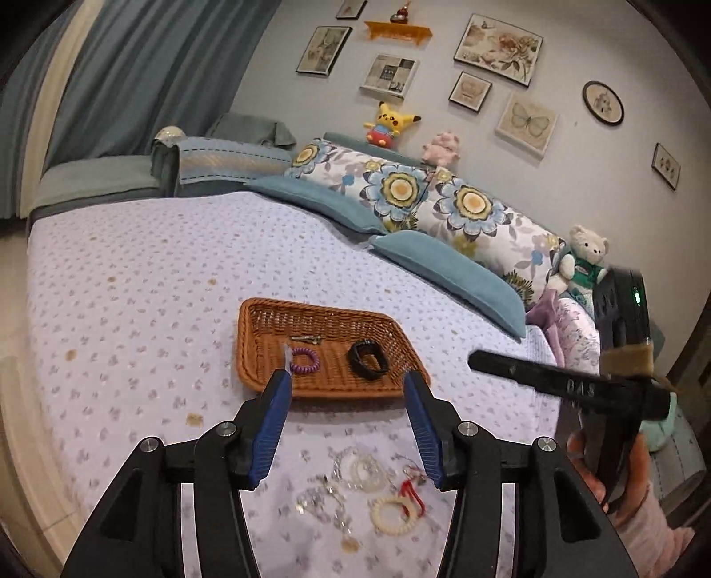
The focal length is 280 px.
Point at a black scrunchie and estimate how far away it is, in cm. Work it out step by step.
Position in the image: (361, 348)
Edge pixels: (358, 341), (377, 379)
Size in pixels = √((377 - 358)² + (379 - 341)²) = 42 px
Physical size ≈ 6.9 cm
Depth = focal length · physical size / size in pixels = 280 · 6.9 / 42 = 46.0 cm
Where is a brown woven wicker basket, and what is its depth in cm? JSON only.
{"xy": [267, 323], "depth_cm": 45.0}
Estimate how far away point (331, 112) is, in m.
1.45
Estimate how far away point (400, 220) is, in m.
1.14
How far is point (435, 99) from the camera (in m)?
1.15
